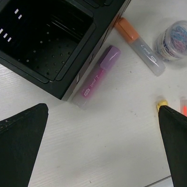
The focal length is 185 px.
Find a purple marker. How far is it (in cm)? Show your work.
Position in the image: (97, 75)
Opposite edges: (77, 105), (116, 47)
Size in pixels = √((116 - 77)² + (105 - 47)²) = 70 px
Actual size ≈ 11.3 cm
Distance = focal length · actual size / size in pixels = 185 · 11.3 / 70 = 29.9 cm
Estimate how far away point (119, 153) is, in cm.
30.5
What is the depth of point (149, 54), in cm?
31.7
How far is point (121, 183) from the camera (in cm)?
30.1
